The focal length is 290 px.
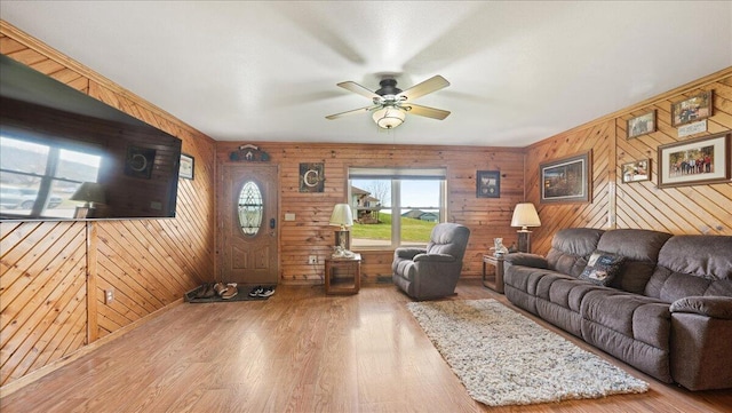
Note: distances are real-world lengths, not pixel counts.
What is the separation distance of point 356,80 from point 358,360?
2.42 metres

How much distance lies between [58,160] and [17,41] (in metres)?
0.84

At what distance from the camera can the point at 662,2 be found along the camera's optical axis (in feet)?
5.57

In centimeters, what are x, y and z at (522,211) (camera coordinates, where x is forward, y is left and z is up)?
(463, -246, -7)

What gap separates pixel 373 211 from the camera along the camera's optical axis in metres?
5.37

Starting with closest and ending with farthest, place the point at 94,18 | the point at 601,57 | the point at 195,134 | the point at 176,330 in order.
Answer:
the point at 94,18 < the point at 601,57 < the point at 176,330 < the point at 195,134

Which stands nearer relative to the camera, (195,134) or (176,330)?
(176,330)

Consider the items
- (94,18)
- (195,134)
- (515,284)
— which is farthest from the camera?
(195,134)

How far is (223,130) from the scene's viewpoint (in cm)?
438

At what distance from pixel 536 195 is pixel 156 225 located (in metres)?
5.69

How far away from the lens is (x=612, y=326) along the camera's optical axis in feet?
7.85

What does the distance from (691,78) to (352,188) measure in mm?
4221

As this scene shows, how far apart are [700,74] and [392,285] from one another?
4.20 meters

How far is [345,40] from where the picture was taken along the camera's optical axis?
2039mm

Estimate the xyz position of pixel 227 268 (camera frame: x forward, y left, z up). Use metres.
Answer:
(4.93, 2.33, -1.03)

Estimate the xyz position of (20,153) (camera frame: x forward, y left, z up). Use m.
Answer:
(1.74, 2.04, 0.31)

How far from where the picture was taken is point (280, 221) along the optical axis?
16.6ft

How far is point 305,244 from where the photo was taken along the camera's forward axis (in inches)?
201

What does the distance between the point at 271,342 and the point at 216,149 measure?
3.55m

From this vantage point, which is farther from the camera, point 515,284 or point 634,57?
point 515,284

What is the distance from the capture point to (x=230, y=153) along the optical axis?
4996 mm

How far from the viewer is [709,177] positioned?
270 cm

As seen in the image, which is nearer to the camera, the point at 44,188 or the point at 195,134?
the point at 44,188
